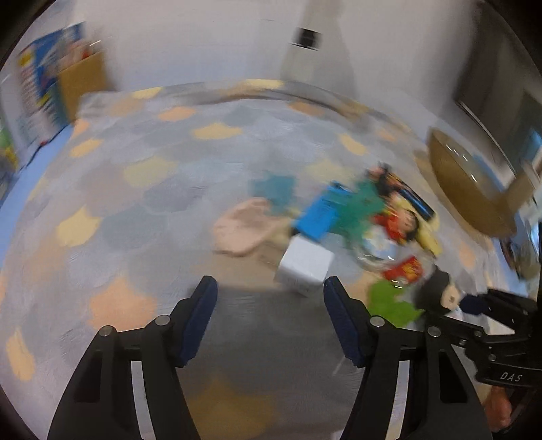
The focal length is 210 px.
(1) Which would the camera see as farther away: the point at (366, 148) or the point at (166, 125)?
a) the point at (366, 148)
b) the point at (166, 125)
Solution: a
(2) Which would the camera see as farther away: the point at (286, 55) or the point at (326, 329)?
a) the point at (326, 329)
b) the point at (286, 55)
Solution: b
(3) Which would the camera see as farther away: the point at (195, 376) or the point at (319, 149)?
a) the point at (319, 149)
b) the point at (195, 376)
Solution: a
